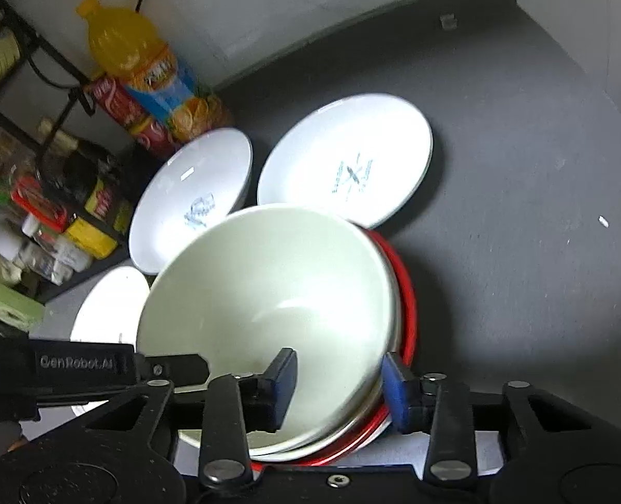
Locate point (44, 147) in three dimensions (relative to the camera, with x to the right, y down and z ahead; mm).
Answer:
(-334, -132, 387)

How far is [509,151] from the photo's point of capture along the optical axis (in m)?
0.30

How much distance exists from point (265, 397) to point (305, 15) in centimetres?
48.9

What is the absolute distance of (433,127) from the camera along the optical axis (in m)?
0.35

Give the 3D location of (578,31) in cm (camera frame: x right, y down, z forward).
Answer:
(40.2, -34.8, 41.4)

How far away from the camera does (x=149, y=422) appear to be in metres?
0.07

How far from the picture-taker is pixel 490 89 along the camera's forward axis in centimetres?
34.0

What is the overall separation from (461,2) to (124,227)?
0.55 m

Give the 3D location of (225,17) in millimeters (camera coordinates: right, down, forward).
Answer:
(-117, -311, 436)

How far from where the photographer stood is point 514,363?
0.23 m

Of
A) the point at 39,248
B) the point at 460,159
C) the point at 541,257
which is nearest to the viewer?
the point at 541,257

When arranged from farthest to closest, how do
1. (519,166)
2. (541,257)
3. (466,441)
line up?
(519,166)
(541,257)
(466,441)

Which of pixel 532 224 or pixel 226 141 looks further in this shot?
pixel 226 141

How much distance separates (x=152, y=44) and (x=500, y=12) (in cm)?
44.1

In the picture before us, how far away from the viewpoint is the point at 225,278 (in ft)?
0.74

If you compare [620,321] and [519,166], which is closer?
[620,321]

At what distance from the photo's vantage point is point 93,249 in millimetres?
494

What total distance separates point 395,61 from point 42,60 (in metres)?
0.51

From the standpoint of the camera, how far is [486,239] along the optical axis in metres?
0.28

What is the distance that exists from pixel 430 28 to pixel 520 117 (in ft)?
0.70

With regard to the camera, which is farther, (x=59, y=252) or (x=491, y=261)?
(x=59, y=252)

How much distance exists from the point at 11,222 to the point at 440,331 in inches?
27.48

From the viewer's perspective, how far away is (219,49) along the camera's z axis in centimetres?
47.9
